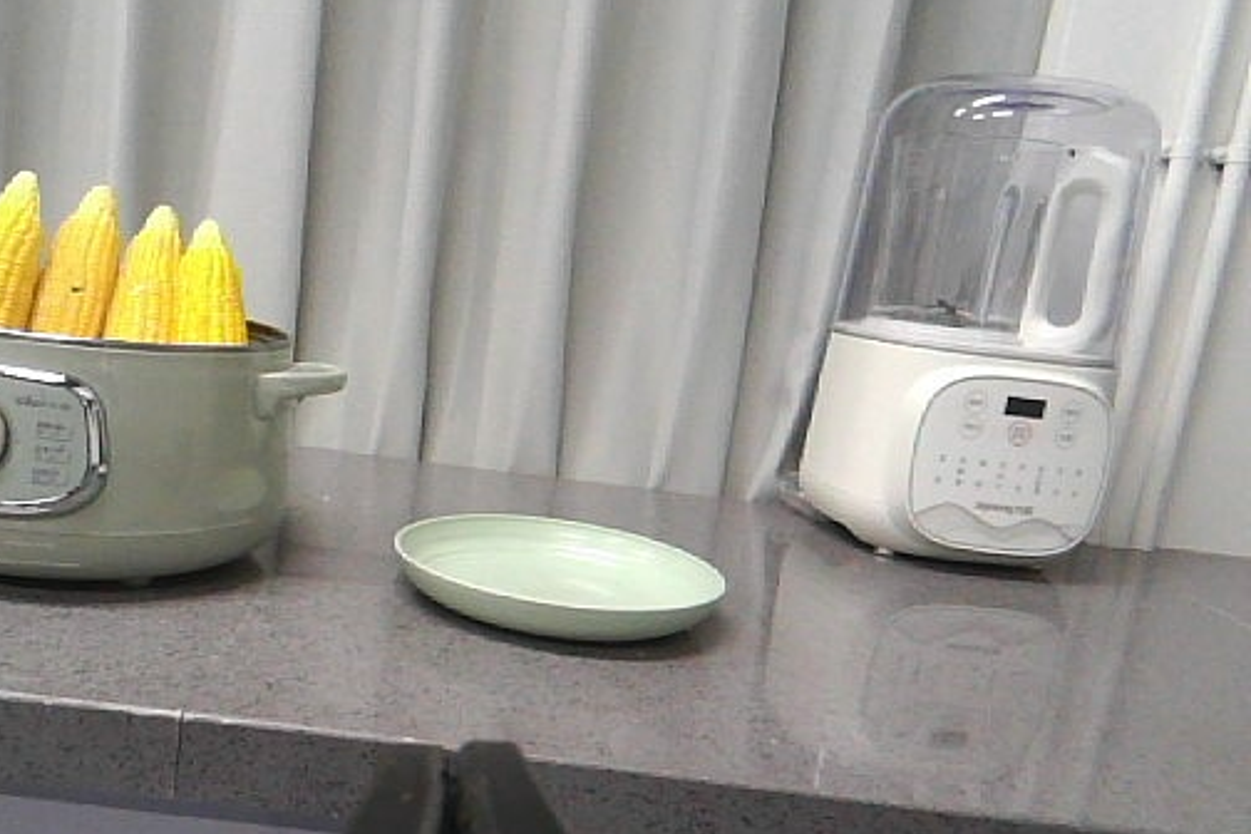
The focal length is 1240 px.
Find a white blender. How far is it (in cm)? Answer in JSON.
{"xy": [961, 418], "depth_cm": 91.3}
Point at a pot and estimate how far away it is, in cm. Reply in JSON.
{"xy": [13, 452], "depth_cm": 60.5}
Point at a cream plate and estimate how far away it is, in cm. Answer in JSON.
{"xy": [547, 577], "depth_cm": 77.1}
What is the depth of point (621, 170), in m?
1.095
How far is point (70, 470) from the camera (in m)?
0.612
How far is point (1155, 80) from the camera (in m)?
1.063
